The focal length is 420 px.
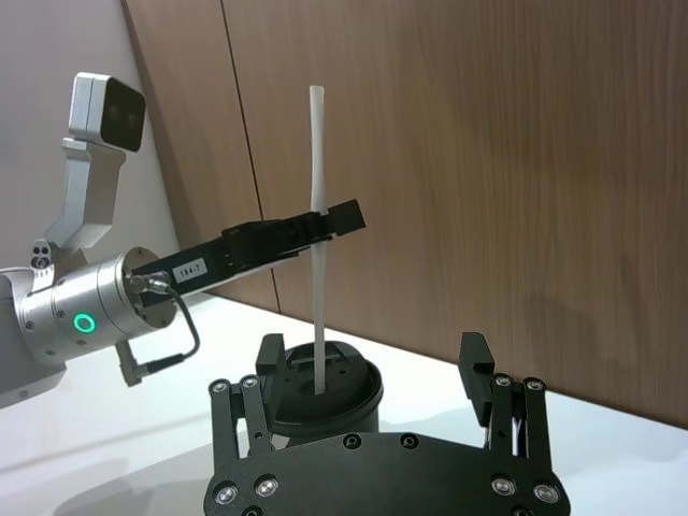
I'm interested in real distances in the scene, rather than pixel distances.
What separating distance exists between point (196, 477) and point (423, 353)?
0.855ft

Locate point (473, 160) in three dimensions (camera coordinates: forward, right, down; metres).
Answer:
(0.362, 0.112, -0.084)

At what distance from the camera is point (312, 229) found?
0.26 meters

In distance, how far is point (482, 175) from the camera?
1.183ft

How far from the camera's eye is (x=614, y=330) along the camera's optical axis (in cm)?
32.7

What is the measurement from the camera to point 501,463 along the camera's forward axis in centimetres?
10.7

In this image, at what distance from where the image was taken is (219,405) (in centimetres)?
14.1

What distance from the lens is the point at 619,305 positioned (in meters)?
0.32

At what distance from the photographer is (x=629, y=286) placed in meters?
0.31

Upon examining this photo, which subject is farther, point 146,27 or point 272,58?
point 146,27

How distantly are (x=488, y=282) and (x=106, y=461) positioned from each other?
1.339 ft

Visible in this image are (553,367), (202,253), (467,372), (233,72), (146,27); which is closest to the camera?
(467,372)

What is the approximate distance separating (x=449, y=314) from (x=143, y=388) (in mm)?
387

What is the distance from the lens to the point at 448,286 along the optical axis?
424 mm

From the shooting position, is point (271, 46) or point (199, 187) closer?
point (271, 46)

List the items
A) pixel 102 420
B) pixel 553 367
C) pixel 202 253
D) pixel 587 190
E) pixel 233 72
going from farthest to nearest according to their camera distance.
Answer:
pixel 233 72
pixel 102 420
pixel 553 367
pixel 587 190
pixel 202 253

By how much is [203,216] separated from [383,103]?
0.46 metres

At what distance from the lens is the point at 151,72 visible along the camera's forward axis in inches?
28.39

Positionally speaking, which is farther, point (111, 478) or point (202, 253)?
point (111, 478)

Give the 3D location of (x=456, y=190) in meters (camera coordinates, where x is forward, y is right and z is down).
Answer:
(0.382, 0.103, -0.061)

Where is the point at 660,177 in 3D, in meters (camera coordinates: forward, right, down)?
(0.274, 0.208, -0.053)

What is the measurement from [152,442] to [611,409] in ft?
1.40

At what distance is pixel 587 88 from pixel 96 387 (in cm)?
63.4
